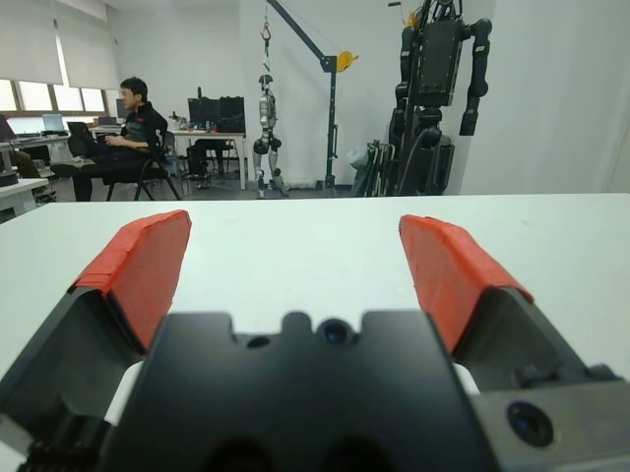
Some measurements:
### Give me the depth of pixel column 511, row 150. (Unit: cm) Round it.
215

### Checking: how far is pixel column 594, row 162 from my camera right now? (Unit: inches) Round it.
82

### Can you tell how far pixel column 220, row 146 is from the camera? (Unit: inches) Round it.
143

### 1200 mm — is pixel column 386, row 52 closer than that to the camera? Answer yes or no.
No

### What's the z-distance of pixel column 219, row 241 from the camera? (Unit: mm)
466

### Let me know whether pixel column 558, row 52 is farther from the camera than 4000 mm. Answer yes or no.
No

